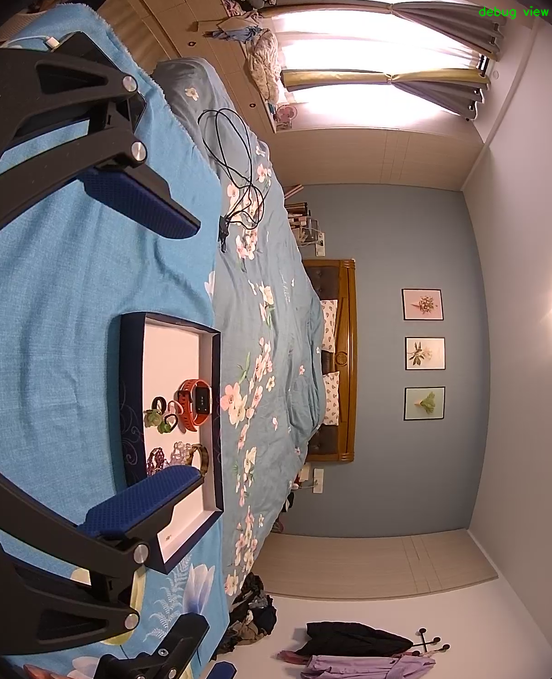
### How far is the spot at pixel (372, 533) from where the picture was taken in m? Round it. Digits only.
2.1

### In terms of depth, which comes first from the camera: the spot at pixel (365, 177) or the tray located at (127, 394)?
tray located at (127, 394)

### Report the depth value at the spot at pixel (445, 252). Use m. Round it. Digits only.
2.3

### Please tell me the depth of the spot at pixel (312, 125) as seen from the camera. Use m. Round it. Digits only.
1.9

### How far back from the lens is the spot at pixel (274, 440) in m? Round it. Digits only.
1.2

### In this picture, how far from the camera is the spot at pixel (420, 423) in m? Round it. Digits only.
2.2

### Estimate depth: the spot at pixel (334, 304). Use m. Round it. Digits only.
2.3

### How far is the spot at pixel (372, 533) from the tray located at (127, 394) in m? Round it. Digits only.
2.9

